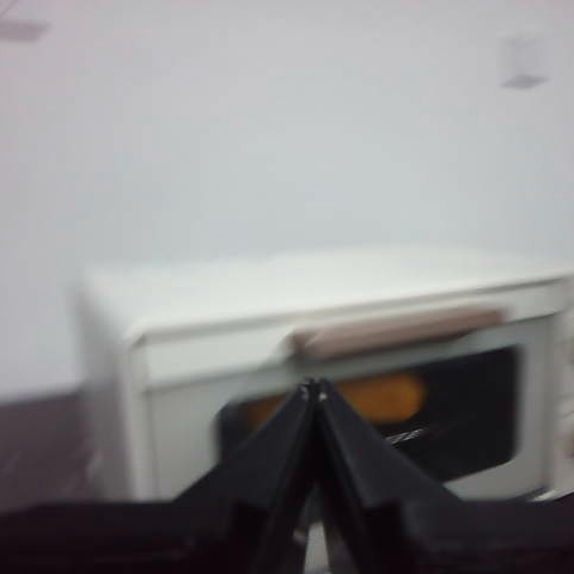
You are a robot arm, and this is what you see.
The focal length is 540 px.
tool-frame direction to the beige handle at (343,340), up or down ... down
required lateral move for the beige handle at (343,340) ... right
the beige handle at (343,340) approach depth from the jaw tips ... 14 centimeters
